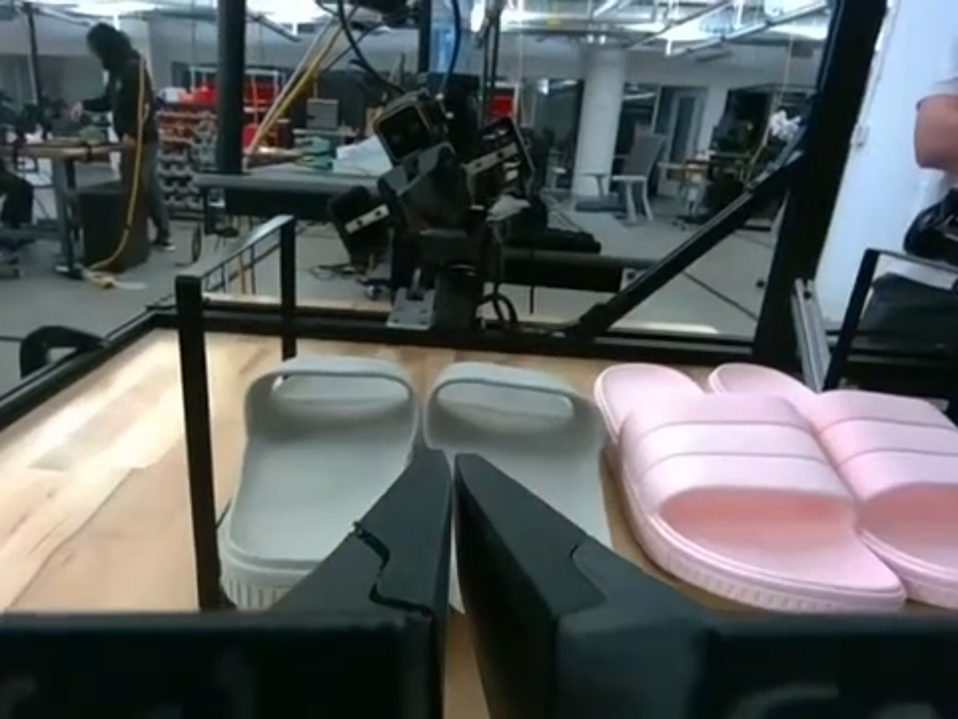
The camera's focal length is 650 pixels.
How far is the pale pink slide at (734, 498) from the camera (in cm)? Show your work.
Real span ≈ 10.3 cm
Opposite edges: (644, 550), (819, 450)
Apparent span = √((819 - 644)² + (550 - 450)²) = 202 px
Depth = focal length · real span / apparent span = 650 · 10.3 / 202 = 33.1 cm
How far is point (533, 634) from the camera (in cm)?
6.4
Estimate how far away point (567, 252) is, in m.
0.830
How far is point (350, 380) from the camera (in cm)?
40.8
